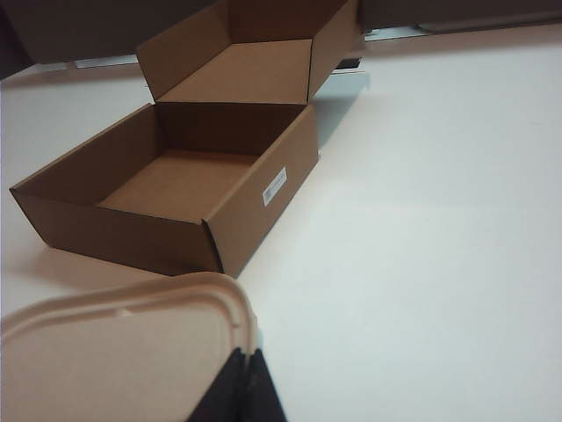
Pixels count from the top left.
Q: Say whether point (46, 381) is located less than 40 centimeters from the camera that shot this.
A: yep
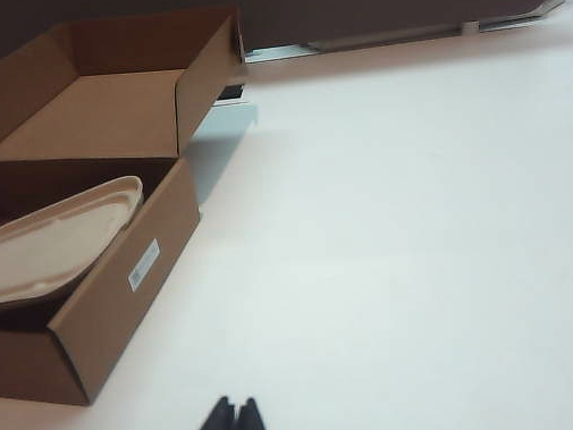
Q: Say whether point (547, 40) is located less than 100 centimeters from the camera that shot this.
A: yep
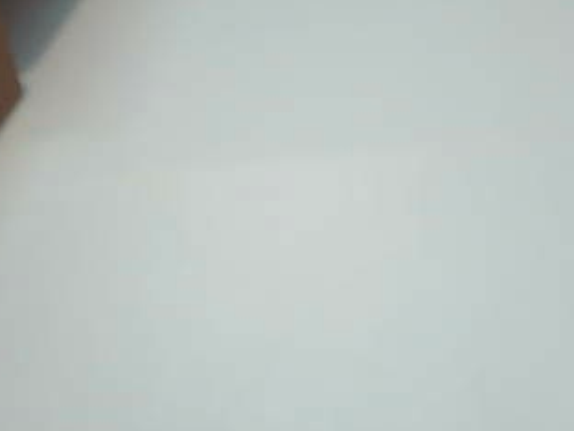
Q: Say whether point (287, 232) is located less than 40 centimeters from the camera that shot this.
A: yep
